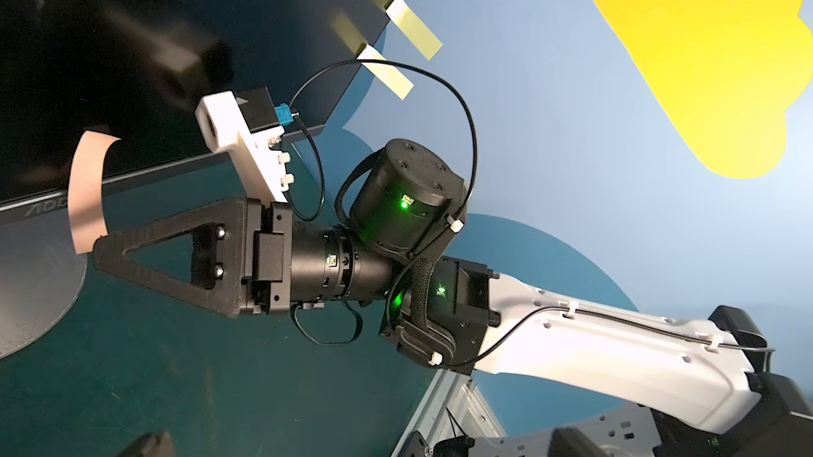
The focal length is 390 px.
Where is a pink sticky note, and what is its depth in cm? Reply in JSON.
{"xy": [83, 194], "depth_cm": 22.8}
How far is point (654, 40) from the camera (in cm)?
50.7
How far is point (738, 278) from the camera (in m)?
0.539
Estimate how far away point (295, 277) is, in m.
0.234
